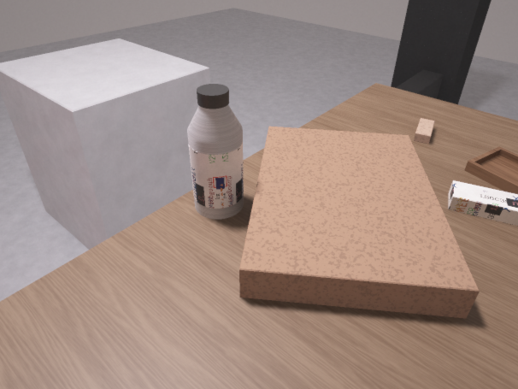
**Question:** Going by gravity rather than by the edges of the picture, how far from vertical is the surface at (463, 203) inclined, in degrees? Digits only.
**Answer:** 1

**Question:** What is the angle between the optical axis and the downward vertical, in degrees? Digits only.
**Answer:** 53

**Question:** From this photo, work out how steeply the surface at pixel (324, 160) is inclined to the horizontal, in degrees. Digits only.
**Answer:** 0

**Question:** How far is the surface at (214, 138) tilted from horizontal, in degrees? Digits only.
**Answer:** 63

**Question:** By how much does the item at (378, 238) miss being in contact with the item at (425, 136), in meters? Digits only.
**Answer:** 0.06

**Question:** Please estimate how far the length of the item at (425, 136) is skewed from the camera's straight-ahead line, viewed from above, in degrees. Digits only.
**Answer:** 26

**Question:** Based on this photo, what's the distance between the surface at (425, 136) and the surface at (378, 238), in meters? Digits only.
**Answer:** 0.28

